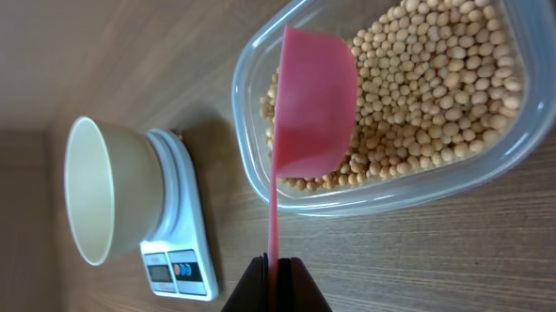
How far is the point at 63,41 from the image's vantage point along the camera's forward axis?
1.936 feet

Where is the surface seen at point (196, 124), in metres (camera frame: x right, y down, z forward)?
(-0.099, -0.038, 0.372)

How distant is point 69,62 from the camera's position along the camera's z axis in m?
0.66

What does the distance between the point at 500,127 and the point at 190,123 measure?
1.060 feet

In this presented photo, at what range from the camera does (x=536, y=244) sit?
157 mm

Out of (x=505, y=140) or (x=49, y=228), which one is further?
(x=49, y=228)

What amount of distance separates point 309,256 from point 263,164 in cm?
10.7

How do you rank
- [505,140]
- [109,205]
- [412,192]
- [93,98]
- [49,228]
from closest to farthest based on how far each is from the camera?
1. [505,140]
2. [412,192]
3. [109,205]
4. [93,98]
5. [49,228]

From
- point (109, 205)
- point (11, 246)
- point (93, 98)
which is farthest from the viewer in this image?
point (11, 246)

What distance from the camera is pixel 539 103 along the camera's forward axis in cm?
10.2

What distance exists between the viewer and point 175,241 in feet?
1.21

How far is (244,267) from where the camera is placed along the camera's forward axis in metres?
0.32

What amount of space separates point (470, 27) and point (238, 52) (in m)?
0.22

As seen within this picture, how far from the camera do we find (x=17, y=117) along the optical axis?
84.3cm

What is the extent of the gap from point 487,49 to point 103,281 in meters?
0.74

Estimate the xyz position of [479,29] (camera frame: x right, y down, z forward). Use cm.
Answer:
(9.5, -6.0, 14.3)

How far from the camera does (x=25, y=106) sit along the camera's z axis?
80.1 centimetres

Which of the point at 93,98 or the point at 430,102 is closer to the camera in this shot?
the point at 430,102

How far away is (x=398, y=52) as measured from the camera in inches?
6.82

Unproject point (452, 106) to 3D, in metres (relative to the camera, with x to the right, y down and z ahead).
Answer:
(0.089, -0.025, 0.154)

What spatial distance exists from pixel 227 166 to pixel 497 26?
258mm

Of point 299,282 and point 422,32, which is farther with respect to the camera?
point 422,32
